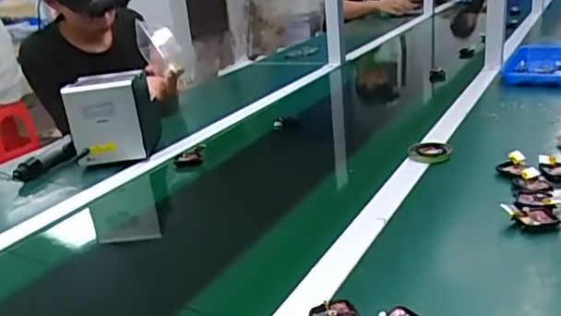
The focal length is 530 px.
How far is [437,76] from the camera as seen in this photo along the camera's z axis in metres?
1.382

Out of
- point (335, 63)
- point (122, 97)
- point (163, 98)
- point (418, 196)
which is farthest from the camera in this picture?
point (335, 63)

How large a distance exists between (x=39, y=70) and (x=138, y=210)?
0.626 meters

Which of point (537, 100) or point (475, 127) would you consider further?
point (537, 100)

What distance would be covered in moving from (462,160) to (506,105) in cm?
28.1

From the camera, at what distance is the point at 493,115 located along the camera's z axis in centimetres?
102.3

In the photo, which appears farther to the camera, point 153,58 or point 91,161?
point 153,58

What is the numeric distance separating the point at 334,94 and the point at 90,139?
814 millimetres

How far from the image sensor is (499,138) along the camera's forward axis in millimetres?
966

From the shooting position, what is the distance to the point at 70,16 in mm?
1326

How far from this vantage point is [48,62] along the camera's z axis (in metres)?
1.374

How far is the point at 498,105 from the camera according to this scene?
3.480 ft

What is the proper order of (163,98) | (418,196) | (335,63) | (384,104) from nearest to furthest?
1. (418,196)
2. (163,98)
3. (335,63)
4. (384,104)

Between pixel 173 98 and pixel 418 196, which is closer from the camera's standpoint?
pixel 418 196

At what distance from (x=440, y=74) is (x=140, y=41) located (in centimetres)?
77.1

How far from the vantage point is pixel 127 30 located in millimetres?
1435

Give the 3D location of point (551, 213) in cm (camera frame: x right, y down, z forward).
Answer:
(32.8, 6.8, 64.1)

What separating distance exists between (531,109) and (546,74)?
210 mm

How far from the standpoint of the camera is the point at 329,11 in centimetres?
155.2

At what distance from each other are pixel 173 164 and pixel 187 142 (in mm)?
148

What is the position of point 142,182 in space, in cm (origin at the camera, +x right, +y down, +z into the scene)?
(-25.0, 4.4, 95.8)

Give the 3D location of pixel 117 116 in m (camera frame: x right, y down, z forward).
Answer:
(-0.283, -0.071, 0.919)

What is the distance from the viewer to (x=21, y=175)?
933 millimetres
